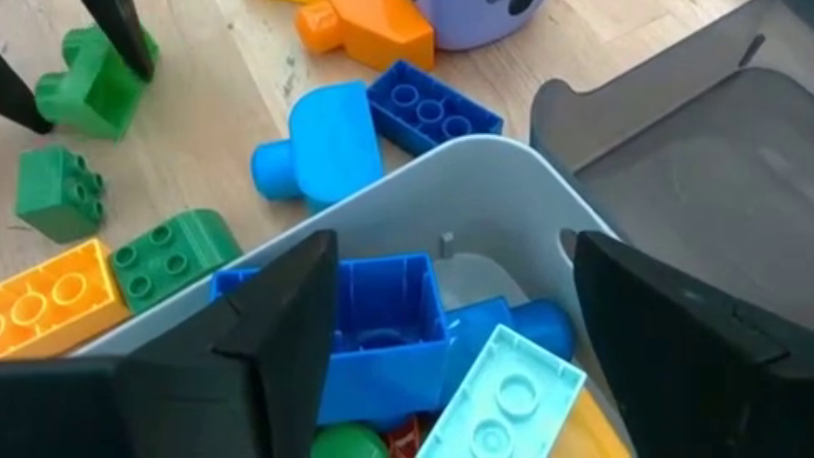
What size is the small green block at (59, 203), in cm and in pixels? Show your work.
Real span ~ 4.4 cm
Opposite edges: (59, 147), (59, 243)
Apparent span = 243 - 147 = 96 px
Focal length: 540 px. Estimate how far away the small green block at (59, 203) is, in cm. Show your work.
Depth = focal length * real span / apparent span = 540 * 4.4 / 96 = 24.8 cm
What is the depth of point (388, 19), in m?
0.277
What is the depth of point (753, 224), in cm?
24.0
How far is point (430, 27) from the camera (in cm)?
27.4
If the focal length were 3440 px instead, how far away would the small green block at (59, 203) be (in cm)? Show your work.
Depth = focal length * real span / apparent span = 3440 * 4.4 / 96 = 157.7 cm
